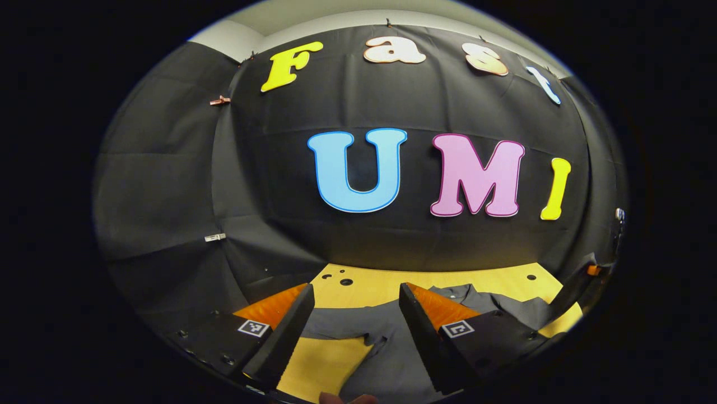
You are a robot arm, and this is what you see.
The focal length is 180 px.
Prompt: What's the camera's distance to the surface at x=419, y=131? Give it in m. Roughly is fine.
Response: About 0.50 m

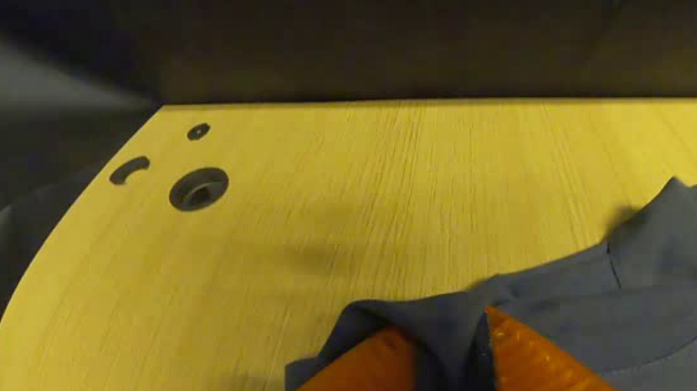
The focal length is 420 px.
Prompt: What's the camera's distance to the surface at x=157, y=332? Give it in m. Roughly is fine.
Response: About 0.22 m

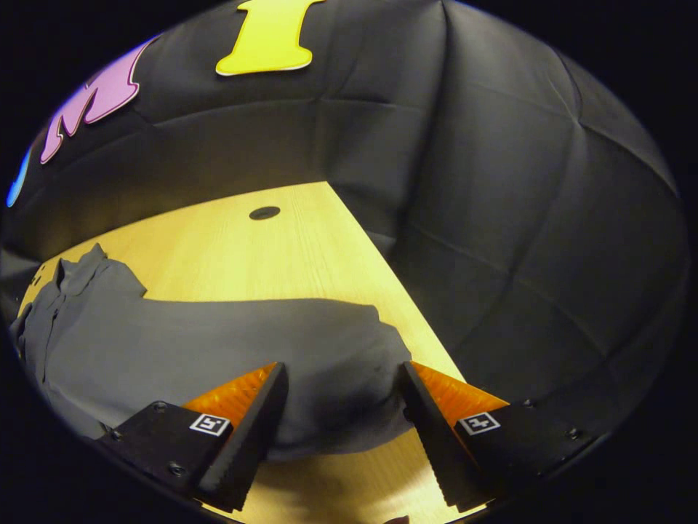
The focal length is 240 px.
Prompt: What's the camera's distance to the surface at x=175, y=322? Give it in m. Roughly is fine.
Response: About 0.16 m

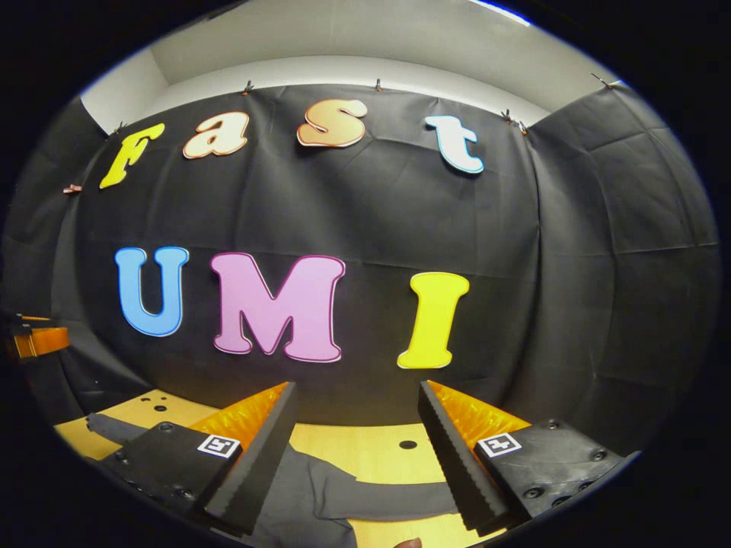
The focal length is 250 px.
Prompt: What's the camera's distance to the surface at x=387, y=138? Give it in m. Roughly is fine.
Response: About 0.65 m

